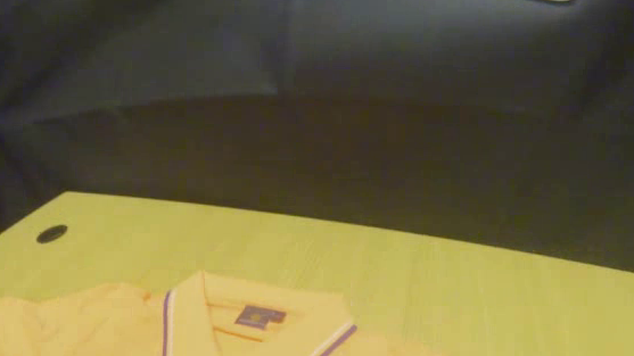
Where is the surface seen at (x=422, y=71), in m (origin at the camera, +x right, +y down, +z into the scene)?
(0.120, -0.149, 0.402)

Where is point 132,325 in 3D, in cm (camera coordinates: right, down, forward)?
(-17.0, 14.1, 27.3)

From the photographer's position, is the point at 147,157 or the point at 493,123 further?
the point at 147,157

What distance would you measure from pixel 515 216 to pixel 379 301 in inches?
9.10

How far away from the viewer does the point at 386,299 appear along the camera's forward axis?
325mm

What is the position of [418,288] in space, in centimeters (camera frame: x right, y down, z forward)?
(10.3, 12.2, 34.1)

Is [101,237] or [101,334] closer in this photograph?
[101,334]

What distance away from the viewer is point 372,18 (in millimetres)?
400

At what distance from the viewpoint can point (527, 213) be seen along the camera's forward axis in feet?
1.34

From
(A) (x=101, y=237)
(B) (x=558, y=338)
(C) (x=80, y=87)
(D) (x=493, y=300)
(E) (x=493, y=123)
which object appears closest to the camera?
(B) (x=558, y=338)

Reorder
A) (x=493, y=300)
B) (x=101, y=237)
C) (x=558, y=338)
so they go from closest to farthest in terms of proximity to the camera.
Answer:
1. (x=558, y=338)
2. (x=493, y=300)
3. (x=101, y=237)

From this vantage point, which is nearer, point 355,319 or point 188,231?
point 355,319

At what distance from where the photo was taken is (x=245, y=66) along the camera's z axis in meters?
0.46

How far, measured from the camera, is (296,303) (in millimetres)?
312

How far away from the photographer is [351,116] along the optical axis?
443 mm

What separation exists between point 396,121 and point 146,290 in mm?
354

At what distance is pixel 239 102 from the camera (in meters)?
0.48

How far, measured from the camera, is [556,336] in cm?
26.1

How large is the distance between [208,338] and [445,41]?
42.8 cm

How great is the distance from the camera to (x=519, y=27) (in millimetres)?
349

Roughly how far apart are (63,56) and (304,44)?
1.561 ft

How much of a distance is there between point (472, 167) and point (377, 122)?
0.426 ft

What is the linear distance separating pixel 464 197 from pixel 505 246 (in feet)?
0.32
